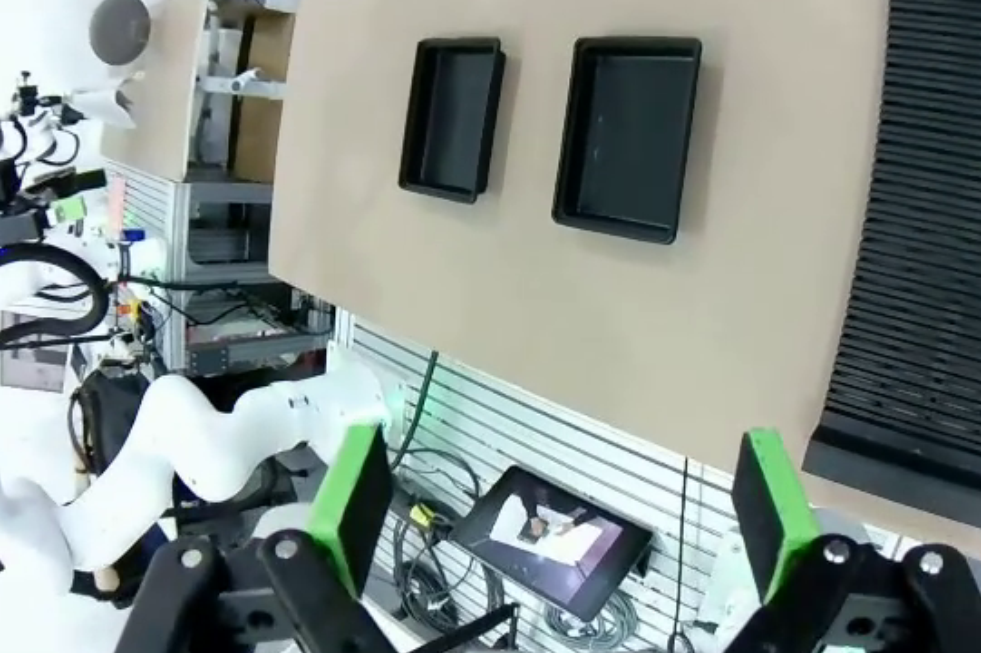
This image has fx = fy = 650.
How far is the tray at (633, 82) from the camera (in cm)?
62.7
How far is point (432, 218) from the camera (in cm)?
80.9
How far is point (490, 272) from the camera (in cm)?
75.1
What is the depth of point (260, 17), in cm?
205.8
